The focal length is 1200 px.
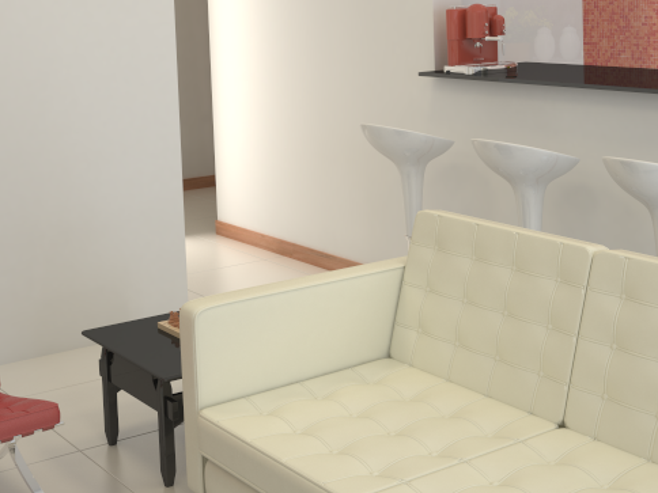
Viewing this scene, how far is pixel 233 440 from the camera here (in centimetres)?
349

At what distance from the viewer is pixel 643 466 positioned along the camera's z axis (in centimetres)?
317

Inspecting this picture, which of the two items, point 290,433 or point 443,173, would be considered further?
point 443,173

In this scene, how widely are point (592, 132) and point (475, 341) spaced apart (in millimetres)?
1815

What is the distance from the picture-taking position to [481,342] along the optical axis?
3727 mm

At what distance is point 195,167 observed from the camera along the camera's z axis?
9.89 m

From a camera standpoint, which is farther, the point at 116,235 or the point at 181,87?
the point at 181,87

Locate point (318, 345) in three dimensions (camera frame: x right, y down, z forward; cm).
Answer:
(-3, 31, 391)

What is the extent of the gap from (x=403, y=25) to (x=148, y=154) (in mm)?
1486

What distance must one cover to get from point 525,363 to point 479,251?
1.29 feet

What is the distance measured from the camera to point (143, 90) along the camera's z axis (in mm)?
5742

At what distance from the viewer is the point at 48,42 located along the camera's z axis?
5.42m

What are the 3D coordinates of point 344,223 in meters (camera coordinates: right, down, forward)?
(0.09, -0.13, 6.91)

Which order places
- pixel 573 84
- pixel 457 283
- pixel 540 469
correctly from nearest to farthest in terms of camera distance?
1. pixel 540 469
2. pixel 457 283
3. pixel 573 84

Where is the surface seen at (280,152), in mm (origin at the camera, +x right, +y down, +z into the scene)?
(-295, -572, 7363)

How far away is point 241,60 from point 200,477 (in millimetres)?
4270

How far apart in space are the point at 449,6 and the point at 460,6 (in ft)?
0.60

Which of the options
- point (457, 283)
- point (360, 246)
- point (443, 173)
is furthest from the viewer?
point (360, 246)

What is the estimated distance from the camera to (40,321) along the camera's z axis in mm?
5649

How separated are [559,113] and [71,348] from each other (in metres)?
2.51

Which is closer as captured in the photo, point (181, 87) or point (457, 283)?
point (457, 283)

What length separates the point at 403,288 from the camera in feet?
13.3

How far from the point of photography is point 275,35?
23.6 feet
